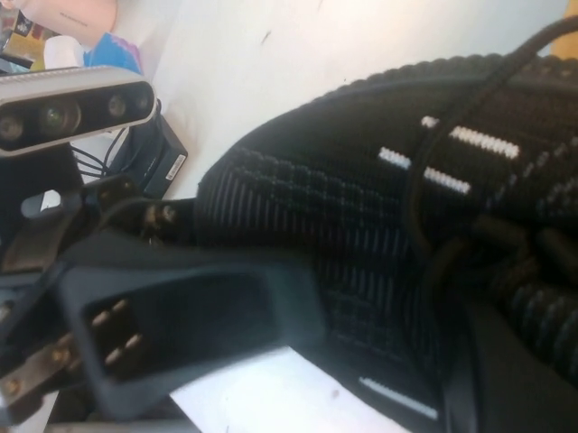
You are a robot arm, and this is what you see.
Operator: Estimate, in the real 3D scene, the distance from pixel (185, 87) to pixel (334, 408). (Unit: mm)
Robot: ~493 mm
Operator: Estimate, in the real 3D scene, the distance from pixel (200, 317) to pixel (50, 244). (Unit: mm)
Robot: ~83 mm
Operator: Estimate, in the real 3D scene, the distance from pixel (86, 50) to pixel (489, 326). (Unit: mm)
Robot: ~1021 mm
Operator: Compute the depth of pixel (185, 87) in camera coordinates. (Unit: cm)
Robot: ~77.3 cm
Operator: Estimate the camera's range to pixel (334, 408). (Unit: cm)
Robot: ~48.7 cm
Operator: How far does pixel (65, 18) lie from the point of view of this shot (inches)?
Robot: ~37.9 in
